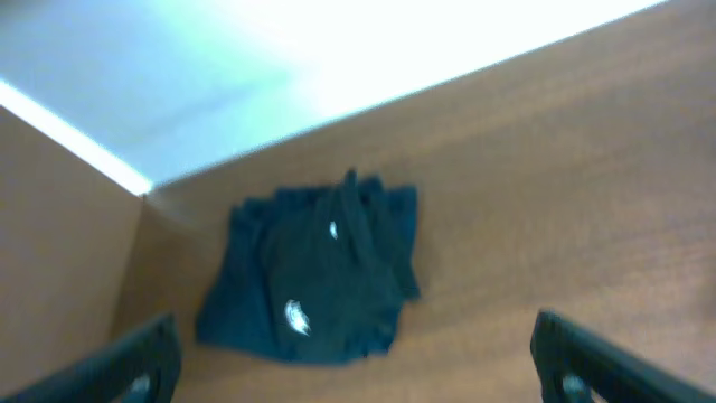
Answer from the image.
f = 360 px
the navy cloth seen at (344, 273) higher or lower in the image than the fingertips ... Higher
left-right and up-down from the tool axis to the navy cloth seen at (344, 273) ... Left 17 mm and down 186 mm
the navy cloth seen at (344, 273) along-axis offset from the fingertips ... 270 mm
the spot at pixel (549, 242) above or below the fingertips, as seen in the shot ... Above
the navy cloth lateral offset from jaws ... Left 17 mm
